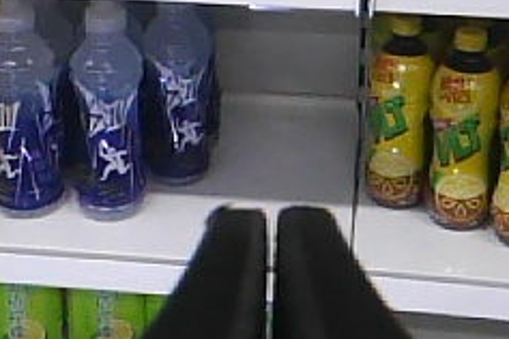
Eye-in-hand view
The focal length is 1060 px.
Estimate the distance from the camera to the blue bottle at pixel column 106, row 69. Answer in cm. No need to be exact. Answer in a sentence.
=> From where the picture was taken, the blue bottle at pixel column 106, row 69 is about 103 cm away.
